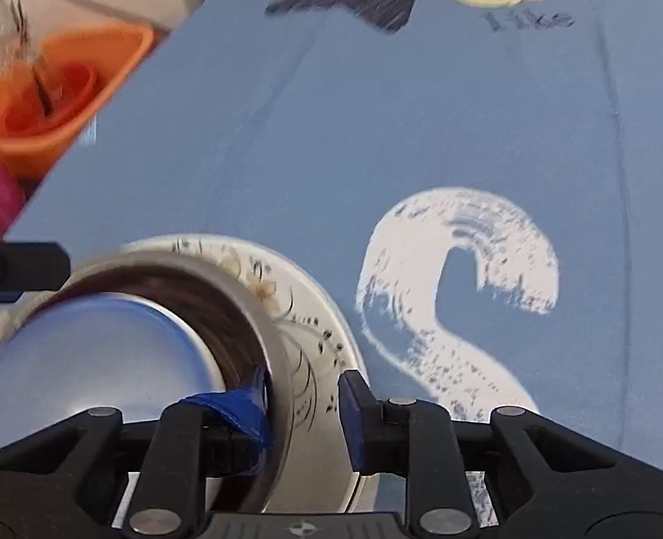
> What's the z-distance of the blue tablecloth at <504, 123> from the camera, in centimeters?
I'd estimate 31 cm.
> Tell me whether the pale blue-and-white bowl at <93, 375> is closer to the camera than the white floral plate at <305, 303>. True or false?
true
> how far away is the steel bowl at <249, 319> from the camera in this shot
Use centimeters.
It's roughly 17 cm from the lens.
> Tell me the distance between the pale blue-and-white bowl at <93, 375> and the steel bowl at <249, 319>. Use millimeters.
It's about 60 mm.
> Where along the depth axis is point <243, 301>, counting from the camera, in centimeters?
Somewhere near 17 cm.
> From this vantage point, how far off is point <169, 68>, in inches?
I'd say 17 in.
